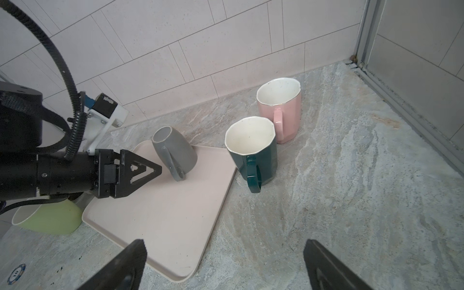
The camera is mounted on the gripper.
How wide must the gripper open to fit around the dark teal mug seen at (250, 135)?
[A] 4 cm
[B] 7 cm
[B]
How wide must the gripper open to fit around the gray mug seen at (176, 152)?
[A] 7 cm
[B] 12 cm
[A]
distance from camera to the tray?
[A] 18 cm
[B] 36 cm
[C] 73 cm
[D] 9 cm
[B]
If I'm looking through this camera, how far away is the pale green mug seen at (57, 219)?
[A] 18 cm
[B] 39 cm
[B]
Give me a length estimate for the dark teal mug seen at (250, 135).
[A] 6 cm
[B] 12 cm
[B]
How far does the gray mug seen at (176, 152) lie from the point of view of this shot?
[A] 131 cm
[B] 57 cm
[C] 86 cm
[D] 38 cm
[D]
